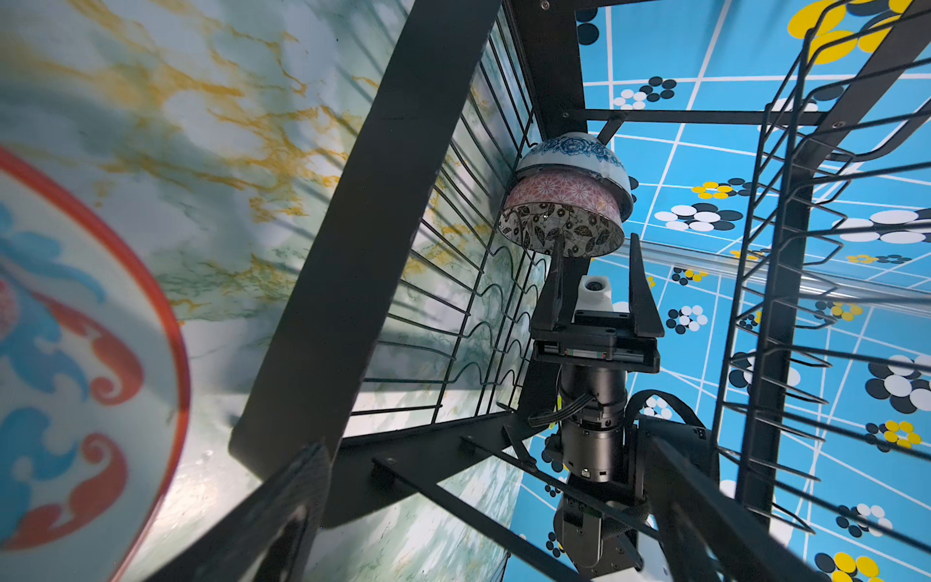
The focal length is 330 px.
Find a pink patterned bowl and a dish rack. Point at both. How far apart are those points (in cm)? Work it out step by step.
Pink patterned bowl: pixel (559, 202), depth ≈ 26.7 cm
Dish rack: pixel (377, 202), depth ≈ 13.4 cm
Offset in the image plane ≈ 11.0 cm
Depth offset = 26.7 - 13.4 = 13.3 cm
Distance = √(offset in the image plane² + depth offset²) = √(11.0² + 13.3²) = 17.3 cm
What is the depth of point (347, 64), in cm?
15.6
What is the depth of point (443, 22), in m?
0.152
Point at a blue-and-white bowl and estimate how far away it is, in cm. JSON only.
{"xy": [573, 151], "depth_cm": 27.9}
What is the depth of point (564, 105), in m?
0.298
